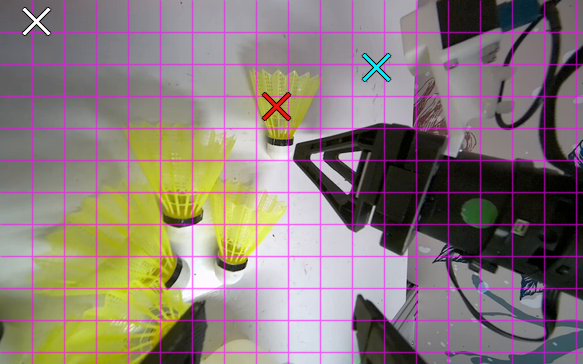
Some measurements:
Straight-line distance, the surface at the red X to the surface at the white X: 6 in.
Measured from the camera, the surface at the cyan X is 15 in away.
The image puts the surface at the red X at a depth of 8 in.
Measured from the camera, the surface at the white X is 4 in away.
